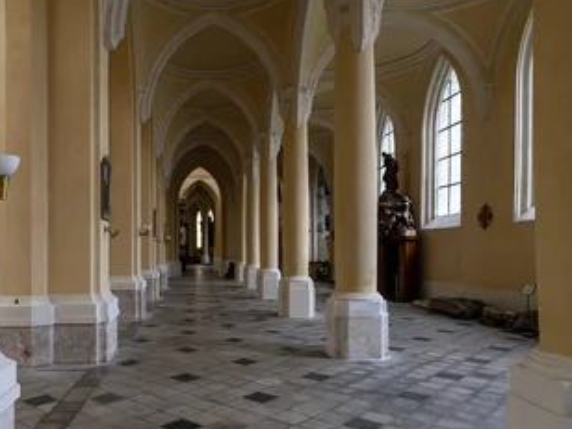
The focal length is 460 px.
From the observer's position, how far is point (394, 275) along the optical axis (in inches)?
510

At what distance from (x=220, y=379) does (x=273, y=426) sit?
1330 mm

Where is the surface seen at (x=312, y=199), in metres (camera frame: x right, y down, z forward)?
(1.00, -0.65, 21.97)

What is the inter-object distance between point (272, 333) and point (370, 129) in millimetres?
3419

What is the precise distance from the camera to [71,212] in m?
4.89

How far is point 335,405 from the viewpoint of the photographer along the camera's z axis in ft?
12.9

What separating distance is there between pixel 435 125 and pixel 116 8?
929cm

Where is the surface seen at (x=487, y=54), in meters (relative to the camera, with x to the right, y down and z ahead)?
(3.85, -3.17, 10.42)

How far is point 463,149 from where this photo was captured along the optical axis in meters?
11.2

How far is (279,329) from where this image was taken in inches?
304

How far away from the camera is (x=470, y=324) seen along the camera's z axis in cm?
921

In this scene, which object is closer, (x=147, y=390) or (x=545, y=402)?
(x=545, y=402)

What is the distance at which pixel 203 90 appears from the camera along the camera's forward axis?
48.2ft

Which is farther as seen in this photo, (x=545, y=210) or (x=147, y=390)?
(x=147, y=390)

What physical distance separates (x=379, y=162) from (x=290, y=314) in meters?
8.55

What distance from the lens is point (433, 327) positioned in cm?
851

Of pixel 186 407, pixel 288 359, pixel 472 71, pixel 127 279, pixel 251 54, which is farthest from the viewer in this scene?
pixel 251 54

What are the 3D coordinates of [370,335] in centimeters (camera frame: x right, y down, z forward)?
(94, 145, 579)

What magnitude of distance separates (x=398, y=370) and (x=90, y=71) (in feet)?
15.7

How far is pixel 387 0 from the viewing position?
9772 millimetres

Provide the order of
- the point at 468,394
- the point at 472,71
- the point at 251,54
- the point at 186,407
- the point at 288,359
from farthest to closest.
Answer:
the point at 251,54
the point at 472,71
the point at 288,359
the point at 468,394
the point at 186,407

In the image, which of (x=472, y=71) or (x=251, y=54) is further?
(x=251, y=54)

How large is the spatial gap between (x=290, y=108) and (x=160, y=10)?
11.4 feet
